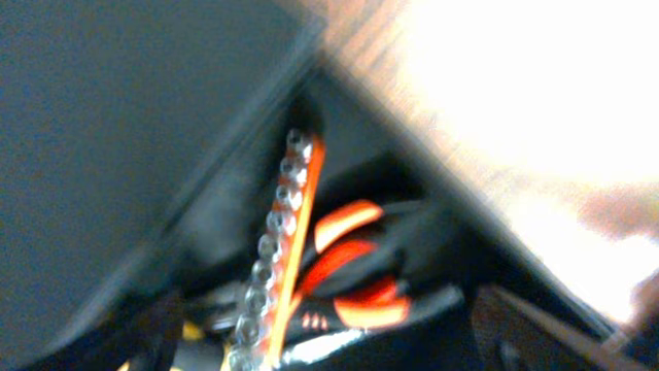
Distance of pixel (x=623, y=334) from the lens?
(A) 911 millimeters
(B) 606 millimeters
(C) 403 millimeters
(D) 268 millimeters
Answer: (D)
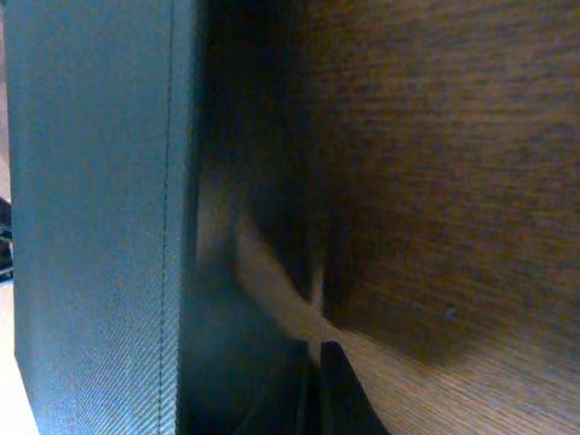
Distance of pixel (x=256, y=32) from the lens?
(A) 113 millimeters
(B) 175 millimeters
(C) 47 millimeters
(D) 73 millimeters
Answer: (D)
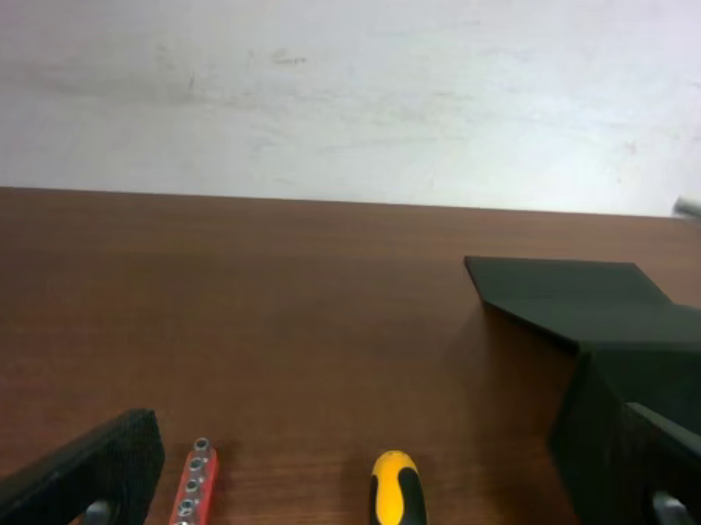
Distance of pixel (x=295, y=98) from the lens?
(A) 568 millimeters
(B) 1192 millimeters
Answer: (A)
